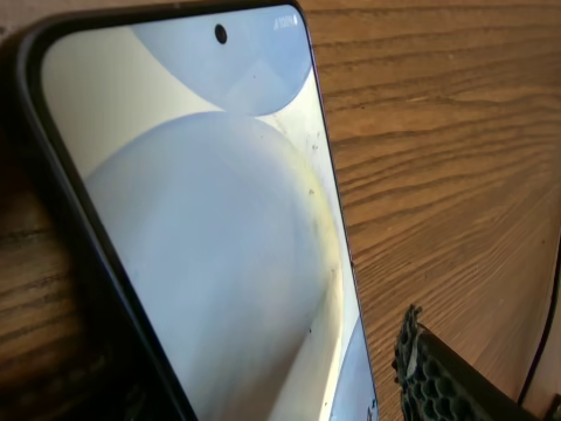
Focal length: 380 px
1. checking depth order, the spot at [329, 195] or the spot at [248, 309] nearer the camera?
The spot at [248, 309].
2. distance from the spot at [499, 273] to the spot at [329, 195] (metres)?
About 0.187 metres.
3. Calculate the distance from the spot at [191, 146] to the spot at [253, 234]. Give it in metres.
About 0.027 metres.
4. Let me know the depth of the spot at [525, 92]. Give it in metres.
About 0.220 metres.
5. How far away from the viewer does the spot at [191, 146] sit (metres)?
About 0.079 metres.
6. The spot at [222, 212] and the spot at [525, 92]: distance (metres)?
About 0.218 metres.
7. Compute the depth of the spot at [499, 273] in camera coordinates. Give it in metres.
About 0.245 metres.
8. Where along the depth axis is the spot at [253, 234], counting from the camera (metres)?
About 0.094 metres.
